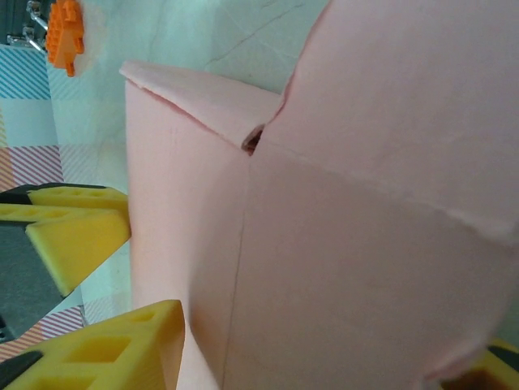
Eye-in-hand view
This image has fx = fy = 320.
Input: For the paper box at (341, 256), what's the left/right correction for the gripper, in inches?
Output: right: 0.5
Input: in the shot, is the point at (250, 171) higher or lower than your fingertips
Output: higher
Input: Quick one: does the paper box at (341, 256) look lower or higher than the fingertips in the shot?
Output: higher
